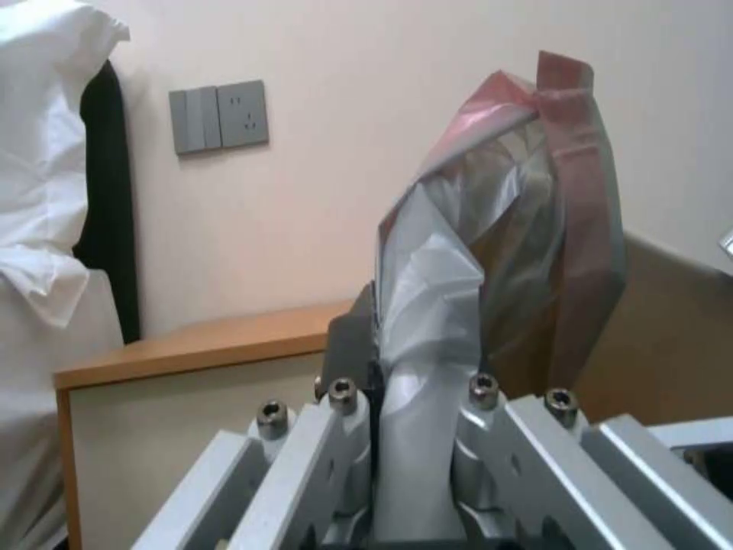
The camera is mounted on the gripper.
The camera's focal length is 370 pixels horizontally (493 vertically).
Between the point at <70, 295> and the point at <250, 84>, the lens is nearest to the point at <70, 295>.
The point at <57, 328> sits 455 millimetres from the camera.
Of the point at <71, 250> and the point at <209, 370>, the more remote from the camera is the point at <71, 250>.
The z-distance from the camera to the point at <189, 220> is 679 millimetres.
